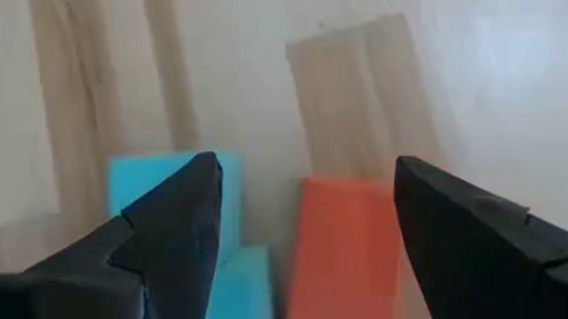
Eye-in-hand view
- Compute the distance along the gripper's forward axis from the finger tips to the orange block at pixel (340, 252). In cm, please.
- 0.7cm in the pointing direction.
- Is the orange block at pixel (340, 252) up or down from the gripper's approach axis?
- Go down.
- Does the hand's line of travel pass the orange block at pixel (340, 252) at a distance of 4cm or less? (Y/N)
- Y
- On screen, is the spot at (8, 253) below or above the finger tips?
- The spot at (8, 253) appears below the finger tips in the image.
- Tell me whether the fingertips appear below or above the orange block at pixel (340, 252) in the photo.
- The fingertips appear above the orange block at pixel (340, 252) in the photo.
